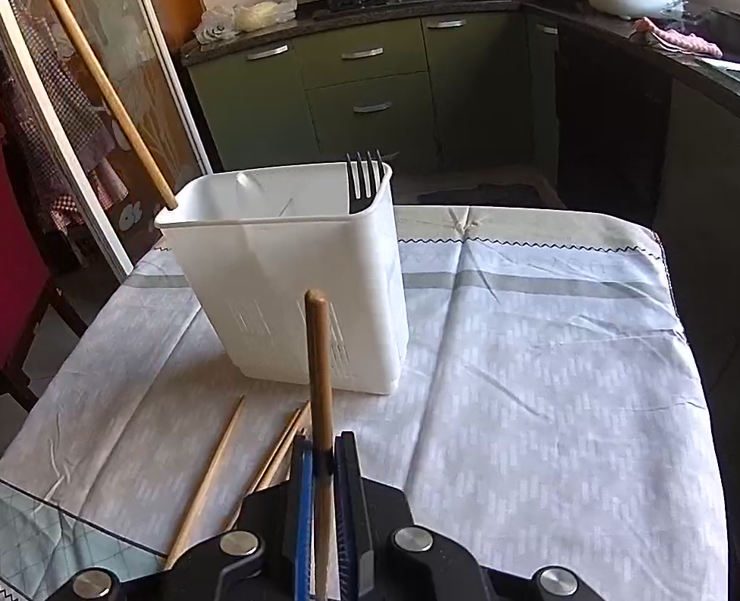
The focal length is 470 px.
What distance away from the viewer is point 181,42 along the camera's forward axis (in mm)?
1596

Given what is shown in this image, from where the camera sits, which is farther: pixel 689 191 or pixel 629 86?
pixel 629 86

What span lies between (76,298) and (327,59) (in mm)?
1504

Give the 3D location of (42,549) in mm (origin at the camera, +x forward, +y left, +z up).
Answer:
(262, 255, -195)

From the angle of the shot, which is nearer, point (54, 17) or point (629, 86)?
point (54, 17)

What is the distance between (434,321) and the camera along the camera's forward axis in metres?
0.39

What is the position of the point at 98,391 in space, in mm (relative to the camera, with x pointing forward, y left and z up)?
(387, 259, -84)

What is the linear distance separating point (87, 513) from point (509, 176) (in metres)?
1.95

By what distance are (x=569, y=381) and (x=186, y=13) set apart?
2.08 m

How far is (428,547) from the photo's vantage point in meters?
0.07

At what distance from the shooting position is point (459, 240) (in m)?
0.47

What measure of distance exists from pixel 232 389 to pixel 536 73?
5.490 feet

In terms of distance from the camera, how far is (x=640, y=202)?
1.07 m

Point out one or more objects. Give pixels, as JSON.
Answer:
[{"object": "white holder", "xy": [296, 287]}, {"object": "counter", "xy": [633, 32]}]

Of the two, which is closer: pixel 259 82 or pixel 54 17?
pixel 54 17

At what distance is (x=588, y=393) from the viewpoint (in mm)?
313

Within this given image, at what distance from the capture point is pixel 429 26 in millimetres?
1484

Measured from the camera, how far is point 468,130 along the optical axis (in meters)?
1.78
